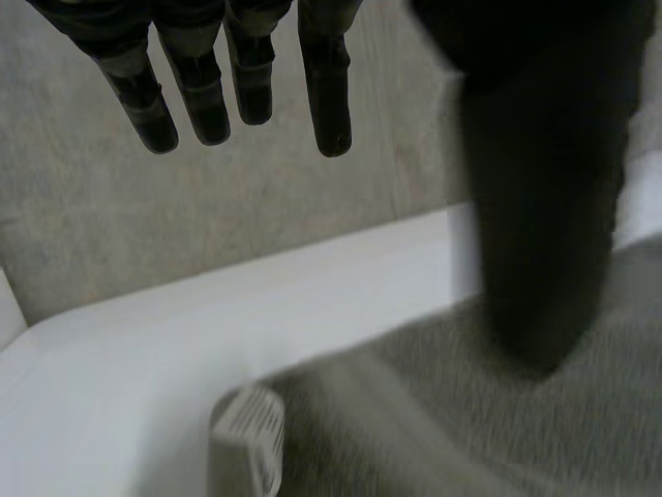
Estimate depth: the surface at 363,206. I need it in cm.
66.0 cm
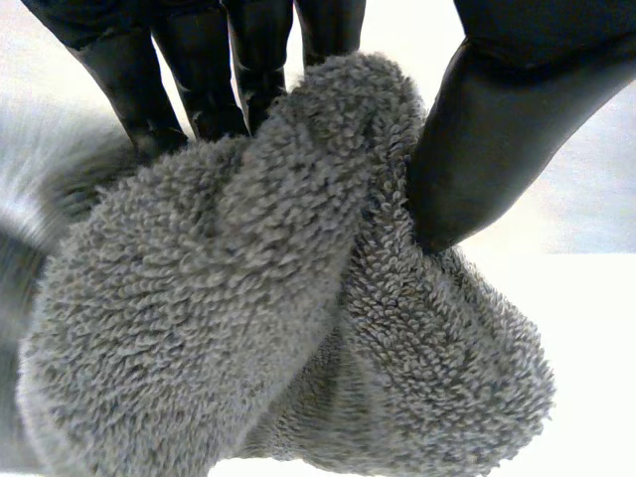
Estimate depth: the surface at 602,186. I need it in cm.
89.9 cm
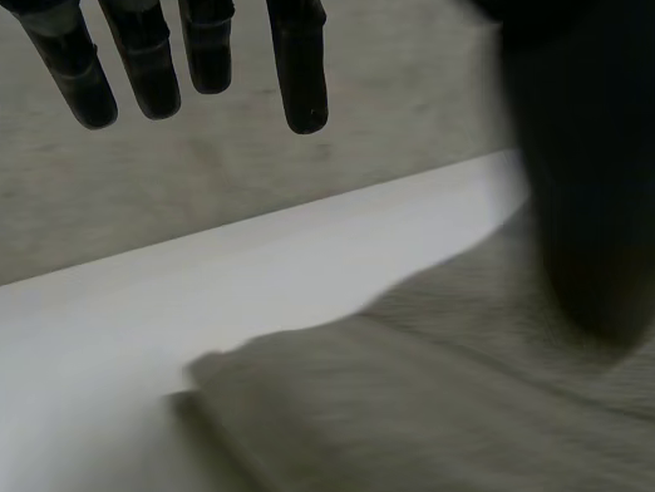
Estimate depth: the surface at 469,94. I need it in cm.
89.3 cm
